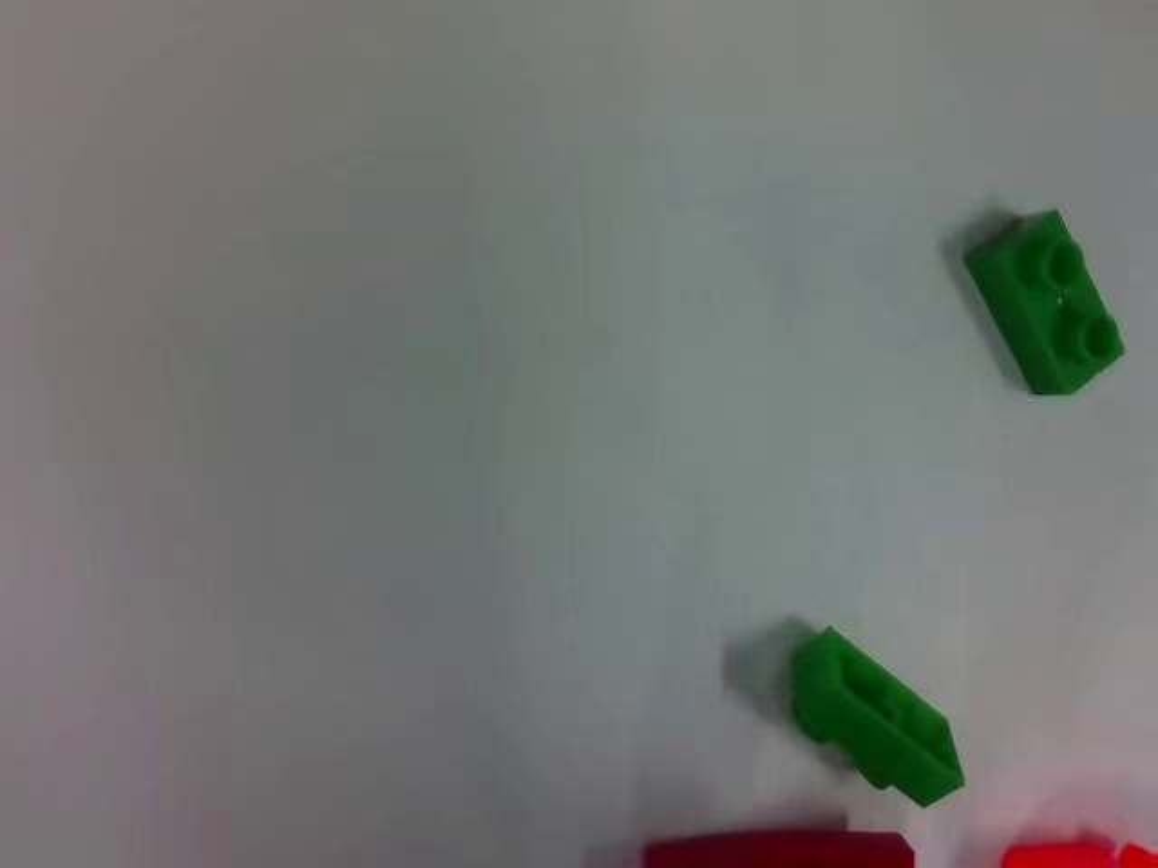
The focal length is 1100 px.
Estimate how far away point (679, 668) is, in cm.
18.8
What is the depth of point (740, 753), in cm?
19.3
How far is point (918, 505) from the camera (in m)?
0.202
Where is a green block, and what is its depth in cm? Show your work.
Location: (851, 704)
Edges: (792, 660), (956, 788)
Apparent size = sqrt((956 - 792)**2 + (788 - 660)**2) = 208 px
True size ~ 3.4 cm
Distance from the camera = focal length * true size / apparent size = 1100 * 3.4 / 208 = 18.0 cm
